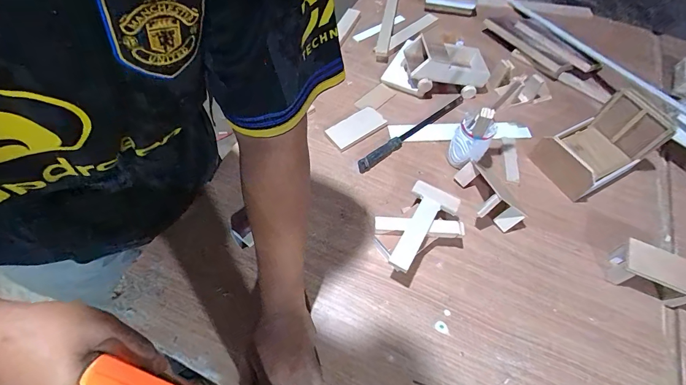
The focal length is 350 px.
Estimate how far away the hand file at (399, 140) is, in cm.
71.0
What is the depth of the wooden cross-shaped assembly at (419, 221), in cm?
56.9
